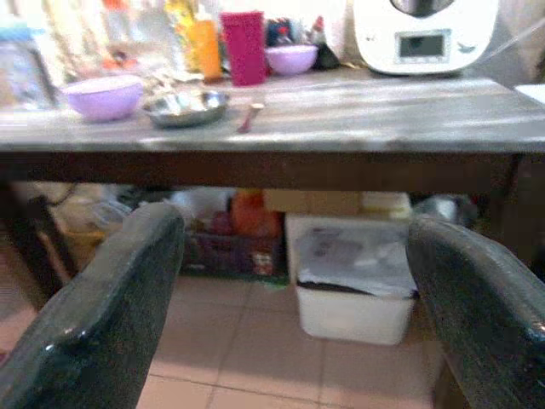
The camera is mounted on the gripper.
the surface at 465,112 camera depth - 52.9 centimetres
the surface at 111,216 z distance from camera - 110.8 centimetres
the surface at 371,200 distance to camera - 106.7 centimetres
